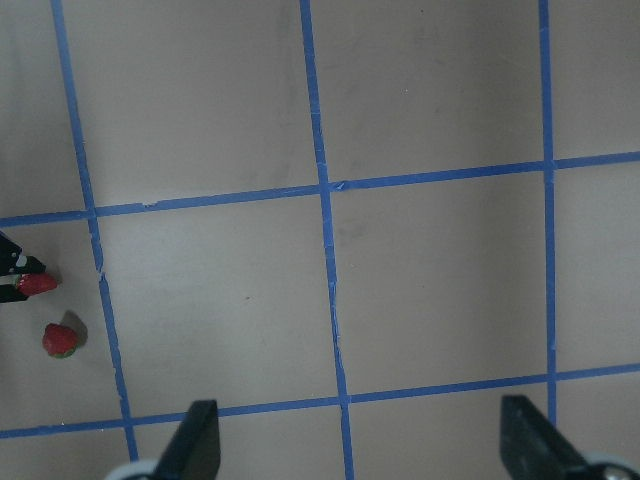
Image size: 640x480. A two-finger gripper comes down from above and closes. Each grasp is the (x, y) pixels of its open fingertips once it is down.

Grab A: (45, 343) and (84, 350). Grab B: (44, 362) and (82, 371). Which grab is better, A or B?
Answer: A

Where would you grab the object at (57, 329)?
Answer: [[39, 337], [91, 339]]

